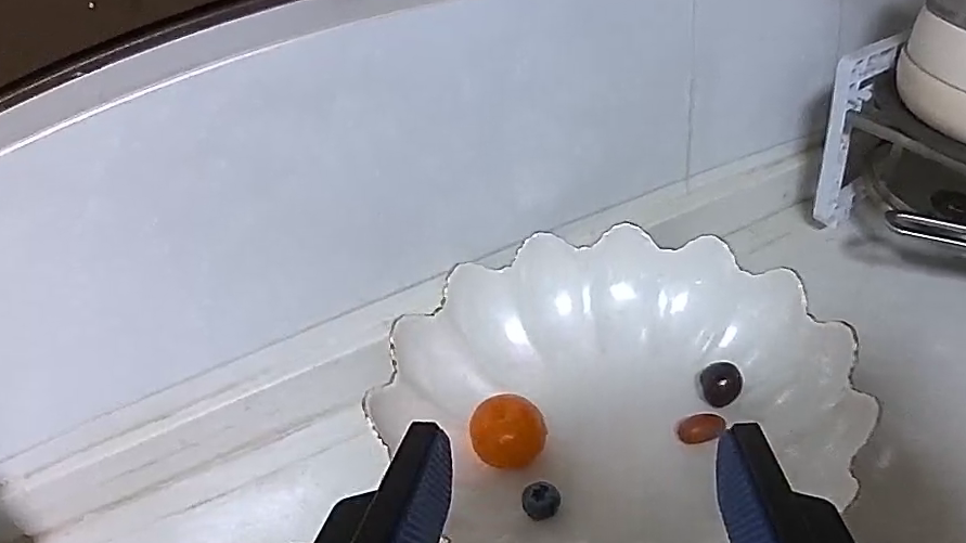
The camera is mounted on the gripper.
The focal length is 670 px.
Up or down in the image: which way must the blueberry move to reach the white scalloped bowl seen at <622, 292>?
up
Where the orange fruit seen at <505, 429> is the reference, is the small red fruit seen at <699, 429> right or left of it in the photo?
right
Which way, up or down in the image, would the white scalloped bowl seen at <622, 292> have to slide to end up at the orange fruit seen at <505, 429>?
down
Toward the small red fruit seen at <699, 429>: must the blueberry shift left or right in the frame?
right
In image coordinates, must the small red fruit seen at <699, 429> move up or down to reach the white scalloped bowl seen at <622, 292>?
up
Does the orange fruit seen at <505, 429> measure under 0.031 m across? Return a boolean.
false
